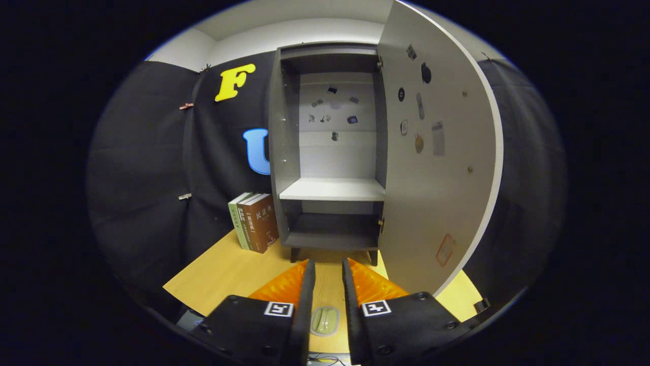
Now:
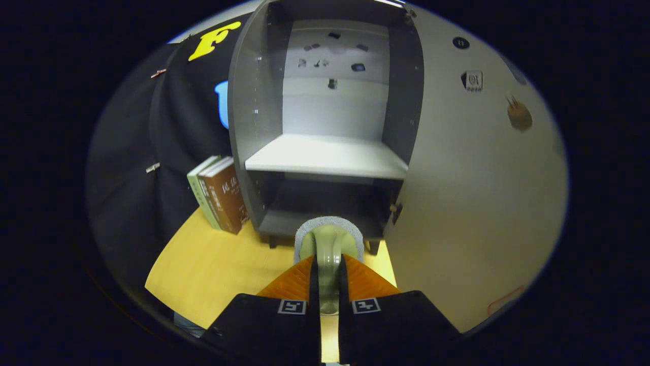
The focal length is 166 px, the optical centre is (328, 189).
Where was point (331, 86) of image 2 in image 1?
[334, 138]
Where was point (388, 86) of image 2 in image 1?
[375, 135]
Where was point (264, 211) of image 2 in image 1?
[288, 231]
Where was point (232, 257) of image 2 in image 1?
[259, 269]
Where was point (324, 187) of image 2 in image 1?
[334, 217]
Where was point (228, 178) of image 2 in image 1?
[261, 208]
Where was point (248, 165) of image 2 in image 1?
[281, 196]
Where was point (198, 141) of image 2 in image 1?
[230, 179]
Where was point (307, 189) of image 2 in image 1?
[321, 218]
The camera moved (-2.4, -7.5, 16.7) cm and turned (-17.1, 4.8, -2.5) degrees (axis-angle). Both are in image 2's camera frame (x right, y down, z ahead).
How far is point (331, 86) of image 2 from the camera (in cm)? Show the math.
Match in image 1: (334, 138)
Lens distortion: too large to triangulate
Depth ~ 42.9 cm
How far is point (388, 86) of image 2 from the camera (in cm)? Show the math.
Match in image 1: (375, 135)
Lens distortion: too large to triangulate
Depth ~ 41.1 cm
